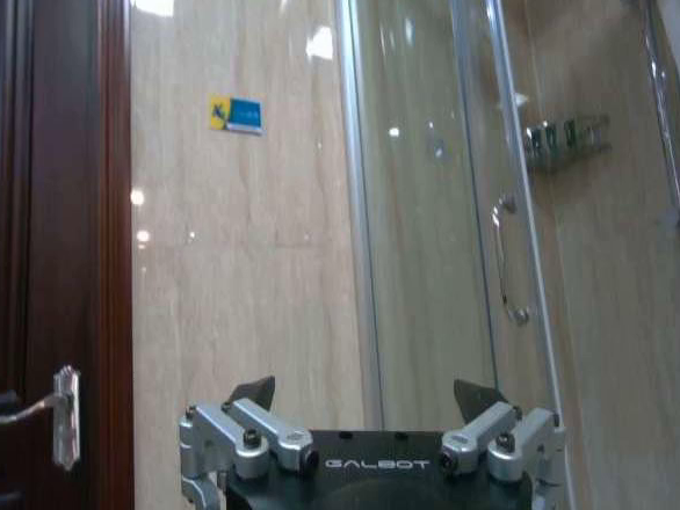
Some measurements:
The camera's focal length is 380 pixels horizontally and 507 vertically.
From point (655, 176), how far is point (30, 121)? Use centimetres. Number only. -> 163.8
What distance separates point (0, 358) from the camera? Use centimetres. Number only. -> 72.9
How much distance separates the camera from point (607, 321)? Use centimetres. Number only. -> 121.5
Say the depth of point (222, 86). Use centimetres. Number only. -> 90.5
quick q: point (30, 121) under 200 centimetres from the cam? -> Yep
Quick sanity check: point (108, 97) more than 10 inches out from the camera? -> Yep
